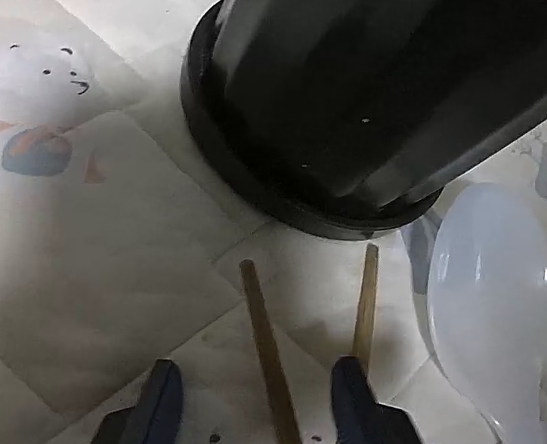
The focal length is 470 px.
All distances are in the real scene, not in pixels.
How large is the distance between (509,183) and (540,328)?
0.075 meters

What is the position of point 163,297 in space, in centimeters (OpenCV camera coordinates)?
(-3.2, 2.2, 13.1)

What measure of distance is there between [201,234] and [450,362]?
10.5 cm

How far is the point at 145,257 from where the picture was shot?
0.438 feet

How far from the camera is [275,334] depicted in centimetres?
14.1

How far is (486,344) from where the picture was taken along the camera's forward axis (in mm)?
174

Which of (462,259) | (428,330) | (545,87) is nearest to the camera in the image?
(545,87)

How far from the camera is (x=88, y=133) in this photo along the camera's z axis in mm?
140

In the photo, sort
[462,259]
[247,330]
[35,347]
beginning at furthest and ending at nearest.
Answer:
1. [462,259]
2. [247,330]
3. [35,347]

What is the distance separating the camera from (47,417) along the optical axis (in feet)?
0.346

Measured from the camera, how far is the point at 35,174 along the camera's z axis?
128 millimetres

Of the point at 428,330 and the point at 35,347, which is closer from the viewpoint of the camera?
the point at 35,347

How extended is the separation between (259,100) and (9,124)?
80mm

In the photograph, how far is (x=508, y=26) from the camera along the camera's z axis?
0.251ft

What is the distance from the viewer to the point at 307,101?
118 millimetres

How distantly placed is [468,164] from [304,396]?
0.280 feet

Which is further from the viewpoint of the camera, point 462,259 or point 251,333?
point 462,259

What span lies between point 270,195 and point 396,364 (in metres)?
0.073

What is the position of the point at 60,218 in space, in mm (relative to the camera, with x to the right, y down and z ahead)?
(-62, -2, 127)

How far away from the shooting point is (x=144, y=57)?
159 millimetres

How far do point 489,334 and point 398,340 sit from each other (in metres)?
0.051

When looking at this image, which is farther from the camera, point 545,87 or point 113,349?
point 113,349

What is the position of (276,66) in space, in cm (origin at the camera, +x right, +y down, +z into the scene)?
(0.1, -4.1, 11.7)
